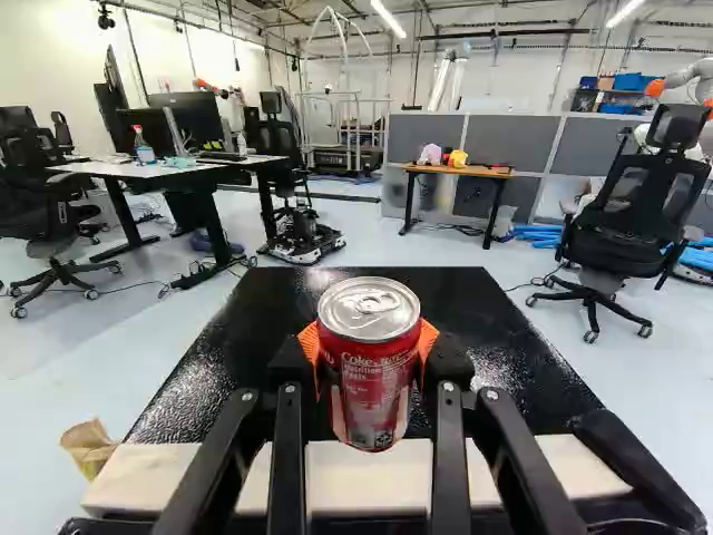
Prompt: From the camera, how far is the red drink can at [368, 385]? Answer in meters. Format: JSON
Response: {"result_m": 0.14}

Prompt: How much distance separates the camera from the spot at pixel [578, 149]? Answer in meters. Format: JSON
Response: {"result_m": 2.51}

Prompt: From this vantage point, how far off is the spot at pixel [223, 214]? Answer in meters. Format: JSON
Response: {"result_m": 3.54}

Prompt: the depth at the spot at pixel [448, 13]? Answer in meters. Format: JSON
Response: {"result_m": 5.67}

Prompt: i need the depth for the spot at pixel [525, 274]
Answer in meters. Format: JSON
Response: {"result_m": 2.22}

Prompt: quick check: the spot at pixel [601, 231] or the spot at pixel [609, 312] closer to cam? Format: JSON
Response: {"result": "spot at pixel [601, 231]"}

Prompt: Measure how far the spot at pixel [578, 149] and the spot at pixel [601, 231] are from each other. Answer in meters. Format: JSON
Response: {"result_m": 1.56}

